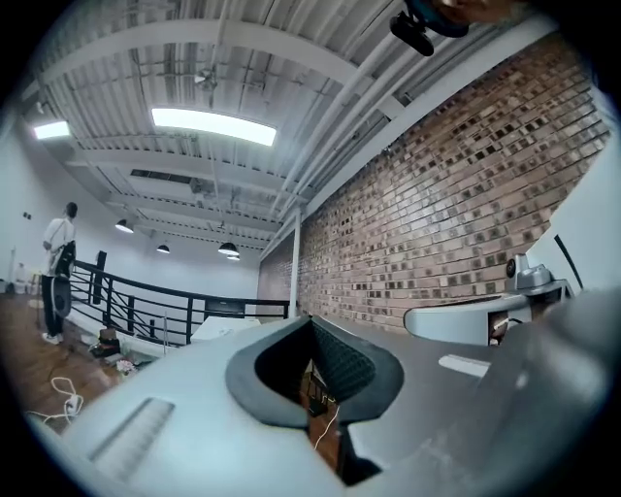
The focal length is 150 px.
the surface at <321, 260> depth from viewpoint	1.84 meters
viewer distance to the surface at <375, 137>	1.22 meters
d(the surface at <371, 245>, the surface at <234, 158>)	2.31 meters
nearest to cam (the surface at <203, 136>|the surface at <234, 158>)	the surface at <203, 136>
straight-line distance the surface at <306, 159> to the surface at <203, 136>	1.53 meters
